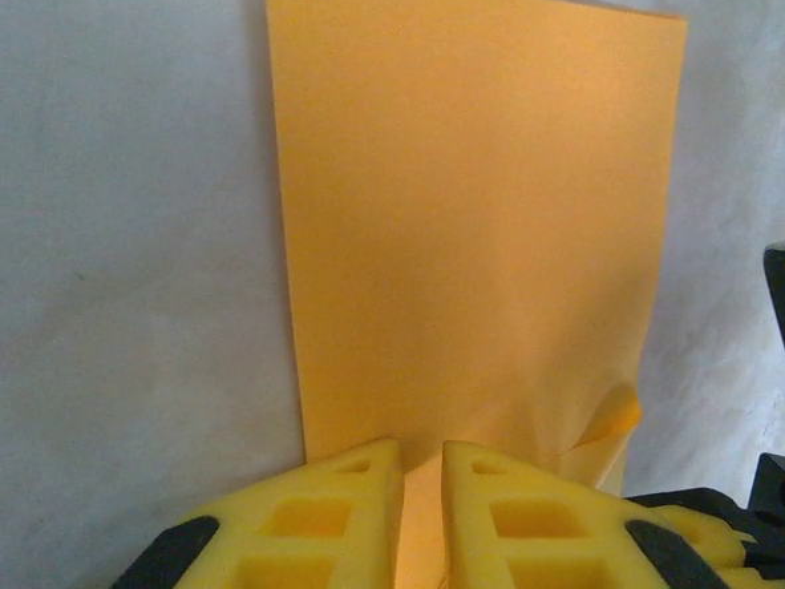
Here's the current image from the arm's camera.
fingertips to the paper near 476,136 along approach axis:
0.018 m
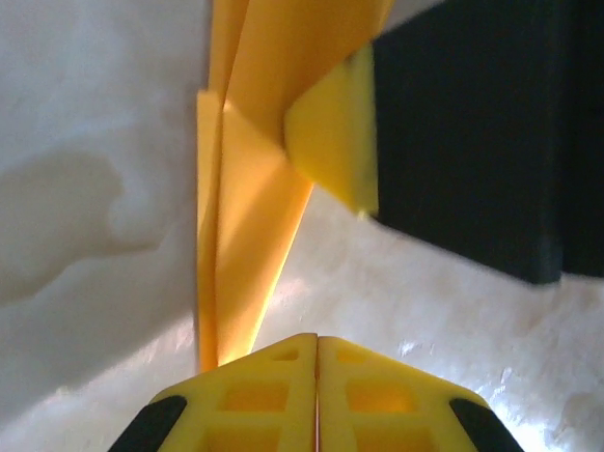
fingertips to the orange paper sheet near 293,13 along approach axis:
0.050 m
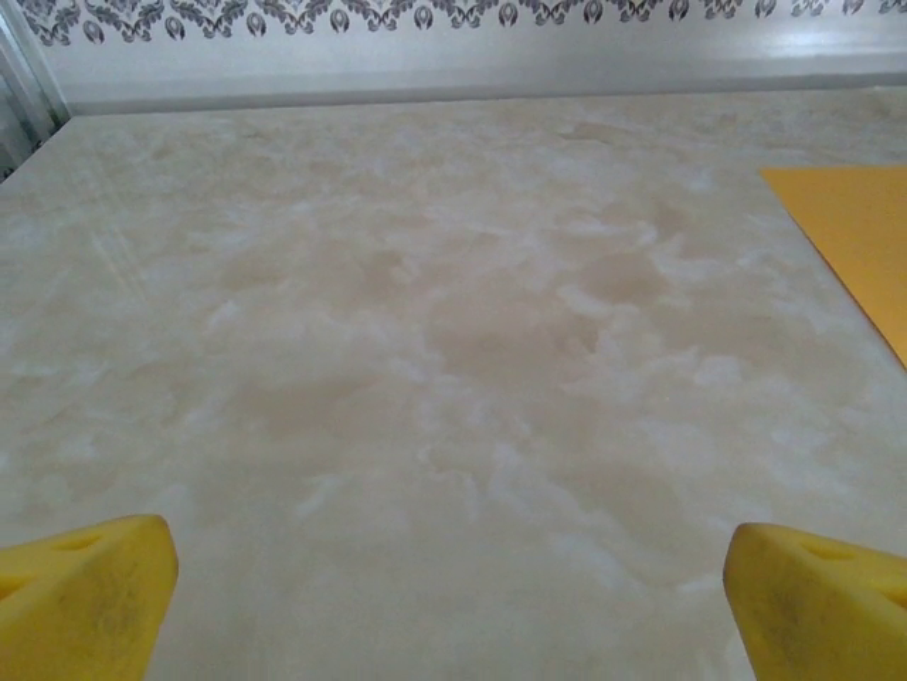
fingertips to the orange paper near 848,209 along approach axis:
0.218 m
